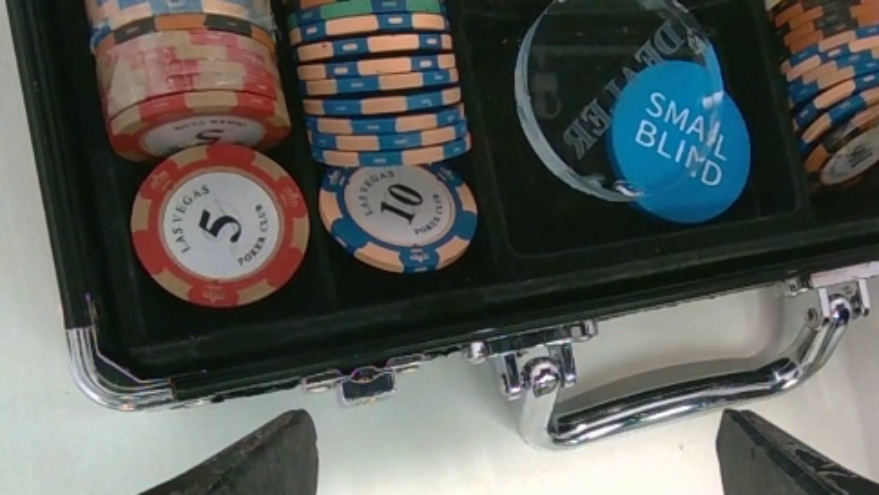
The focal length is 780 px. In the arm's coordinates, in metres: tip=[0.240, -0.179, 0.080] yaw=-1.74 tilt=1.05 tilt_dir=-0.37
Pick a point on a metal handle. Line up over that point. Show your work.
Metal handle: at (535, 379)
Spot straight below the gripper: (433, 434)
Offset right in the picture ~ 0.019 m
Offset up in the picture ~ 0.013 m
Picture right, in the arm's axes = (cos(yaw), sin(yaw)) = (cos(-1.74), sin(-1.74)) = (-0.168, -0.986)
Picture up, in the arm's axes = (-sin(yaw), cos(yaw)) = (0.986, -0.168)
Move = offset right * picture right + offset up * picture up = 0.019 * (-0.168, -0.986) + 0.013 * (0.986, -0.168) = (0.010, -0.021) m
Target = tip + move = (0.240, -0.179) + (0.010, -0.021) = (0.250, -0.200) m
Length of the move = sqrt(0.010**2 + (-0.021)**2) = 0.023 m
Lined up before moving (within 0.02 m)? 0.023 >= 0.02, so no
